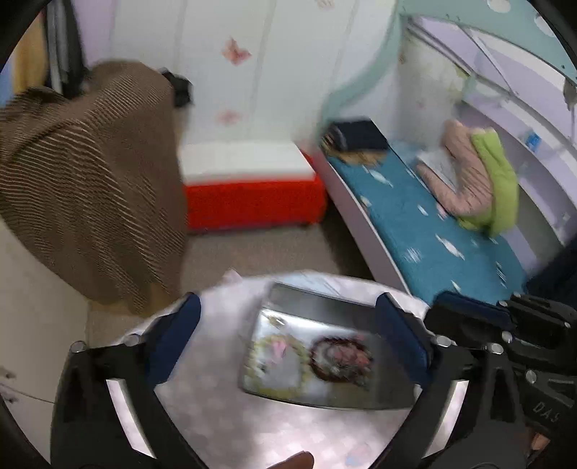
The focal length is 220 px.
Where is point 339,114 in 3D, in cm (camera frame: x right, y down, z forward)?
(28.8, -67.5, 112.3)

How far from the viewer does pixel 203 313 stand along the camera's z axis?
0.215 m

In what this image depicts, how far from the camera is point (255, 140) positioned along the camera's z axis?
1.141 meters

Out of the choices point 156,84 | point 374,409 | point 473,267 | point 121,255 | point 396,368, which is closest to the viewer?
point 374,409

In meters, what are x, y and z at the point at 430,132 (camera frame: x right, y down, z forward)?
(1.098, -0.777, 1.338)

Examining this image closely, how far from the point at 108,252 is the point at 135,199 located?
139mm

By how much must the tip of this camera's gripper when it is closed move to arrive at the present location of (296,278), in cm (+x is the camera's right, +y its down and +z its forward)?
(1.0, 2.2, 13.7)

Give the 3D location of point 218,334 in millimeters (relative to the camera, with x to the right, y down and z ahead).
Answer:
(-73, 106, 203)

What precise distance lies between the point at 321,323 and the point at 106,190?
0.431 meters

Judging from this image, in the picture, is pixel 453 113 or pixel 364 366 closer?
pixel 364 366

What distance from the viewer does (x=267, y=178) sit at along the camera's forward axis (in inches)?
38.20

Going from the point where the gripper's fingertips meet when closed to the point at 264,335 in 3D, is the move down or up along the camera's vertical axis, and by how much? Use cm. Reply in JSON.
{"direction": "down", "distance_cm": 7.3}

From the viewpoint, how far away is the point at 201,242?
1093 millimetres

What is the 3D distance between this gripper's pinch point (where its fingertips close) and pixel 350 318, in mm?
104

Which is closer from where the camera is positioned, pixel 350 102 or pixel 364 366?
pixel 364 366

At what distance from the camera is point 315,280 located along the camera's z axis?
0.269 meters

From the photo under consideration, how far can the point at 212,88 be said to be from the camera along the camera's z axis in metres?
0.847

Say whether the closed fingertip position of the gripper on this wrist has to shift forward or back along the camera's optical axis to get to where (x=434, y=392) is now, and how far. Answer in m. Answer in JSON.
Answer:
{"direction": "back", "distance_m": 0.089}

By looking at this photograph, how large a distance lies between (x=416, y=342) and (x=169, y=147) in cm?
78.2

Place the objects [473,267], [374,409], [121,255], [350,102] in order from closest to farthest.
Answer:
1. [374,409]
2. [121,255]
3. [473,267]
4. [350,102]

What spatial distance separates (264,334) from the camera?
213 millimetres

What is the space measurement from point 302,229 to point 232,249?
42.3 centimetres

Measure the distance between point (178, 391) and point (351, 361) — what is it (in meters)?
0.182

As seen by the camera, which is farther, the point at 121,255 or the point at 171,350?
the point at 121,255

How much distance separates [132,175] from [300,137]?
0.999 meters

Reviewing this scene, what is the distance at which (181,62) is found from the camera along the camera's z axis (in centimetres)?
69.1

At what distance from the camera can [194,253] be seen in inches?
41.18
